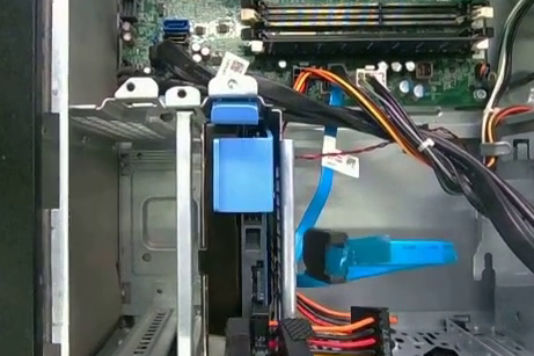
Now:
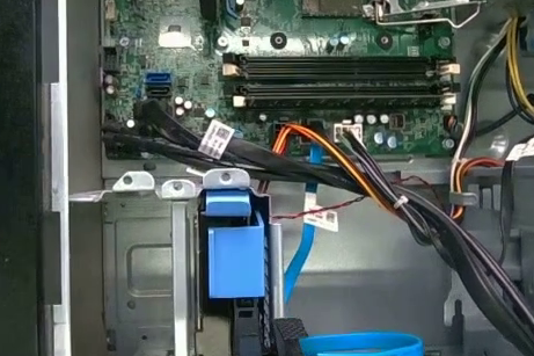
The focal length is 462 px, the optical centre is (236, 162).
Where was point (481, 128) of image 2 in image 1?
[516, 79]
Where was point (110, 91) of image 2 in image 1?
[127, 37]
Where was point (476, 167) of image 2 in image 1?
[510, 116]
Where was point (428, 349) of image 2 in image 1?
[455, 314]
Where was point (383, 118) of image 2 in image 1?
[410, 66]
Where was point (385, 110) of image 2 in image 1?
[411, 58]
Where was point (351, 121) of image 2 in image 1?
[374, 66]
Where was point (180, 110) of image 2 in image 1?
[197, 57]
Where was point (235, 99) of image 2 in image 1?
[253, 43]
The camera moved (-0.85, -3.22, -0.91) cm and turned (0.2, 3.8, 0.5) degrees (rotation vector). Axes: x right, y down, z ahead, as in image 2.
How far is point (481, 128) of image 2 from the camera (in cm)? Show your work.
In image 1: (516, 79)
Lens distortion: small
With the camera's turn undone = (516, 79) rotated by (-0.2, -3.8, -0.5) degrees = (475, 81)
Parallax in y = 81 − 128 = -47 px
Pixels from centre = 81 − 162 = -81 px
Depth = (focal length × move down − pixels from centre × move ahead) / parallax = (462 × (-3.22) − (-81) × (-0.91)) / (-47) = (-1487.64 − 73.71) / (-47) = -1561.35 / (-47) = 33.2 cm
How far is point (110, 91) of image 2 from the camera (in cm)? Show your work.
In image 1: (127, 37)
Lens distortion: small
With the camera's turn undone = (127, 37) rotated by (-0.2, -3.8, -0.5) degrees = (93, 38)
Parallax in y = 38 − 91 = -53 px
Pixels from centre = 38 − 162 = -124 px
Depth = (focal length × move down − pixels from centre × move ahead) / parallax = (462 × (-3.22) − (-124) × (-0.91)) / (-53) = (-1487.64 − 112.84) / (-53) = -1600.48 / (-53) = 30.2 cm
